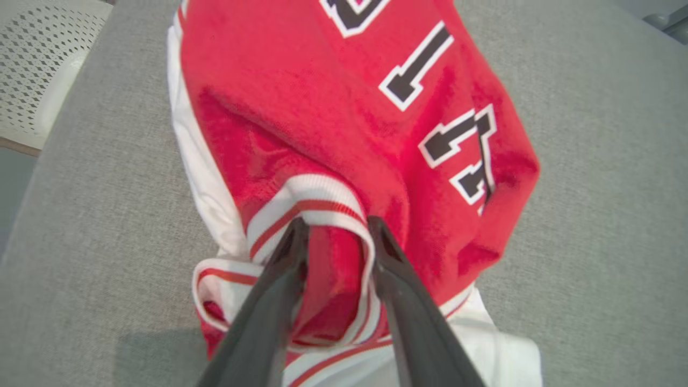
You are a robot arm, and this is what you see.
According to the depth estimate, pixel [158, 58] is 0.147 metres from the camera.
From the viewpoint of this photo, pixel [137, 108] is 0.142 metres away.
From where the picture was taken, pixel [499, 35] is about 0.185 metres away.
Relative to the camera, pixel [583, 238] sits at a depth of 0.160 metres.
